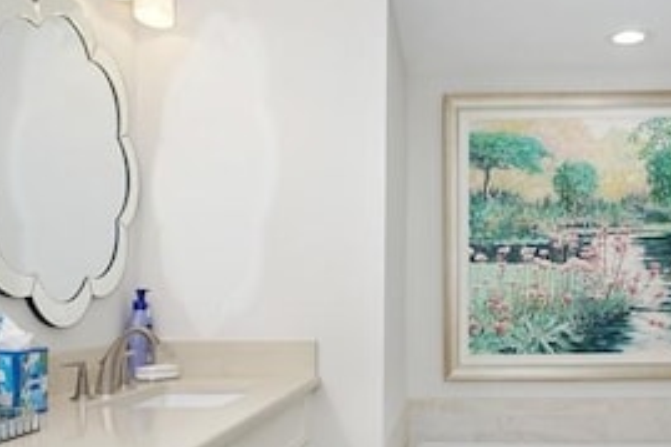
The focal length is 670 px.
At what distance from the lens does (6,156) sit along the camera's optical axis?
1804 mm

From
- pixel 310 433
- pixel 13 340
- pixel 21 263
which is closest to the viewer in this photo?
pixel 13 340

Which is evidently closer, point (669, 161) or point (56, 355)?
point (56, 355)

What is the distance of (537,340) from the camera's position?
2.92 metres

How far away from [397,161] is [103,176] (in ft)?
3.32

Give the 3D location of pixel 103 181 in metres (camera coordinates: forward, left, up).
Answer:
(2.19, 0.65, 0.10)

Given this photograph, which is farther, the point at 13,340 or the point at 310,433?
the point at 310,433

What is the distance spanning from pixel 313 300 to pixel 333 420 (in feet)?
1.30

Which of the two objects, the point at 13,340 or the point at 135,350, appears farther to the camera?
the point at 135,350

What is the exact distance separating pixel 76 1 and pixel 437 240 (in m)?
1.65

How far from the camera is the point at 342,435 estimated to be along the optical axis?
215cm

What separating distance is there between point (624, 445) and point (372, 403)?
138 centimetres

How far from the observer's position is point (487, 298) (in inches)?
118

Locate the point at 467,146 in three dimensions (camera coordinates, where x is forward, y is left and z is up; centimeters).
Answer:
(308, -62, 34)

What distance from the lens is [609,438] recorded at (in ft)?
9.14

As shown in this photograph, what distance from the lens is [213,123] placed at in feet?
7.77

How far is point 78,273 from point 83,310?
106 mm

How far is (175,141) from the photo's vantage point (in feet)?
7.84

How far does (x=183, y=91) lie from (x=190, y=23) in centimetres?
22

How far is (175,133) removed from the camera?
94.1 inches

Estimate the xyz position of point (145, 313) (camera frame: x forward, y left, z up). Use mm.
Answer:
(2240, 569, -299)

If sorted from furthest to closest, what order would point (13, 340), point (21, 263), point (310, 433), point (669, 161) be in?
point (669, 161), point (310, 433), point (21, 263), point (13, 340)

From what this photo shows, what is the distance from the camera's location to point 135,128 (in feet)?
7.92
